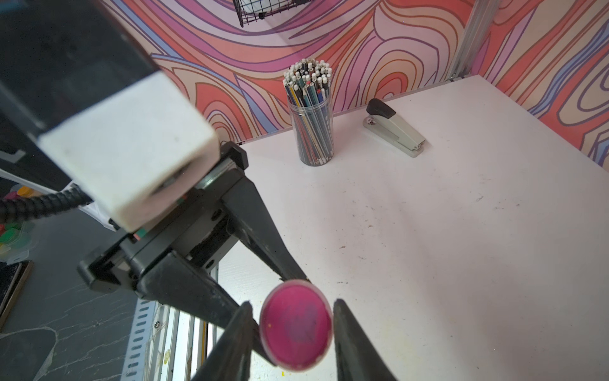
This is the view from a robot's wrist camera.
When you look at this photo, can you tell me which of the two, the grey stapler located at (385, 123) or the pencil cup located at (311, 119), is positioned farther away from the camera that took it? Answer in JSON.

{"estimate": "grey stapler"}

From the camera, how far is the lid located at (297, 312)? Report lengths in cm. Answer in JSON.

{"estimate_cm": 9.2}

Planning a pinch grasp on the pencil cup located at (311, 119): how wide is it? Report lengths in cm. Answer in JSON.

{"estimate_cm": 7.7}

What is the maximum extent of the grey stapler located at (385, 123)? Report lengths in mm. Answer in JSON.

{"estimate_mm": 144}

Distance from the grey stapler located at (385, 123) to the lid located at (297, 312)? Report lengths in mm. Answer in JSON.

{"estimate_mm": 471}

